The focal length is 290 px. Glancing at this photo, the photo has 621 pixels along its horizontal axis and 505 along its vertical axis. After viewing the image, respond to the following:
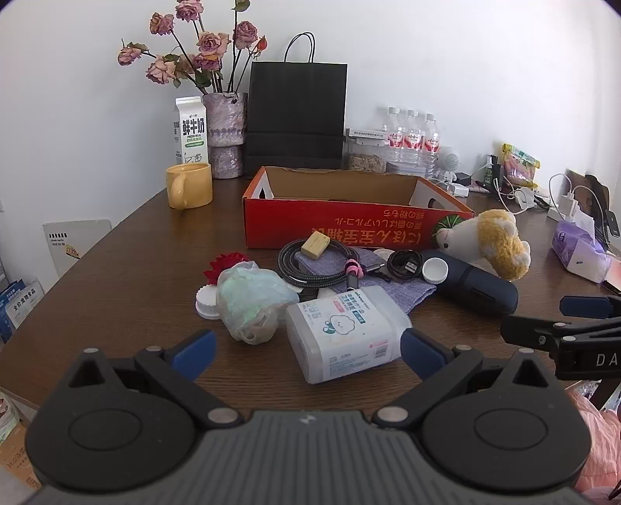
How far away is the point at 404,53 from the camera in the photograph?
0.69 metres

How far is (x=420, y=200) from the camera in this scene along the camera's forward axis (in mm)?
549

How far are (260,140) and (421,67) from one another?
55.9 cm

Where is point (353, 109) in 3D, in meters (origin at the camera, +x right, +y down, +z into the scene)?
(0.133, -0.447, 0.778)

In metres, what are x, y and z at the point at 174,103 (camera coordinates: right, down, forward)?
(-0.414, -0.478, 0.730)

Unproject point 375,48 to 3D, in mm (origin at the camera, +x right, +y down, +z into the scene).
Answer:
(201, -631, 684)

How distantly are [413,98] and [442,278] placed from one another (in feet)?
2.37

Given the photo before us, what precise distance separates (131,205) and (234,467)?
1053mm

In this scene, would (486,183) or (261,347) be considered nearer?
(261,347)

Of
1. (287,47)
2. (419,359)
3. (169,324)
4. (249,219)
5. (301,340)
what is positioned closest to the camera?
(419,359)

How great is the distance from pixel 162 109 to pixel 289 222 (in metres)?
0.70

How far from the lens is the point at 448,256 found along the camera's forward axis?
1.093 feet

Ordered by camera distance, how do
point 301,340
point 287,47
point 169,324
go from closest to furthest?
point 301,340, point 169,324, point 287,47

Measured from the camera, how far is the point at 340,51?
2.261ft

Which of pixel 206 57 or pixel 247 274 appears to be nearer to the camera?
pixel 247 274

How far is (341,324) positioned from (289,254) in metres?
0.15

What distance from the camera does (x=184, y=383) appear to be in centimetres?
7.1

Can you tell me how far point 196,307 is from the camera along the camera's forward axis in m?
0.28

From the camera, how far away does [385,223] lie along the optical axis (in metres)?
0.37

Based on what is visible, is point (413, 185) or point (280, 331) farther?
point (413, 185)

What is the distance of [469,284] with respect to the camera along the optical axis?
0.28m

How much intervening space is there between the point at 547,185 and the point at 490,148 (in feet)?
1.27

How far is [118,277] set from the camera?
1.018ft
